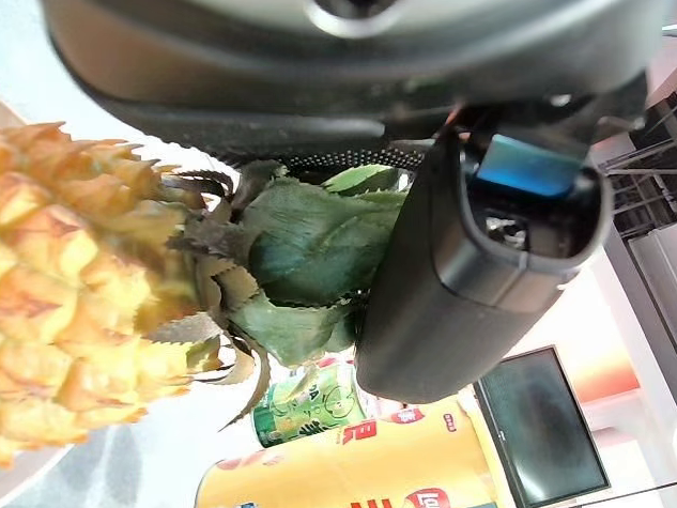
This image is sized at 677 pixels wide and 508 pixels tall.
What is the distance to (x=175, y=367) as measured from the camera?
0.081 metres

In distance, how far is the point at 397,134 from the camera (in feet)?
0.204

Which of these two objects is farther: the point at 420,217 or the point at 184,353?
the point at 184,353

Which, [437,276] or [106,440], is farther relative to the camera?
[106,440]

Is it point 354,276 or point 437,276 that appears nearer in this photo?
point 437,276

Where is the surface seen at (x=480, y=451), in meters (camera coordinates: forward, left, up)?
(0.173, -0.079, -0.111)

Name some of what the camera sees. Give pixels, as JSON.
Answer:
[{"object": "yellow snack tube", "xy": [357, 475]}, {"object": "leaves", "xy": [305, 244]}, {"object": "green can", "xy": [316, 400]}]

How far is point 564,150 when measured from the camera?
0.053 metres

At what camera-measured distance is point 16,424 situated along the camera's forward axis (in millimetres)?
74

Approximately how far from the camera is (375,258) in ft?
0.248

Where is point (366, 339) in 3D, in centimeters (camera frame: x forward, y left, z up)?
(7.8, -0.7, -2.1)

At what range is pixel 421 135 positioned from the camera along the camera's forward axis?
0.062 metres

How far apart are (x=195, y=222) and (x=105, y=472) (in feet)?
0.644

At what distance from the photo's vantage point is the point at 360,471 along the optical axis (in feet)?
0.630

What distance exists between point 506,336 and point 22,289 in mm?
99

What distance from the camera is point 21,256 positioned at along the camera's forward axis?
0.071m

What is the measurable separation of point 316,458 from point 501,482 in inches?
4.35

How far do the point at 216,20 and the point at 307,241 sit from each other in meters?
0.044
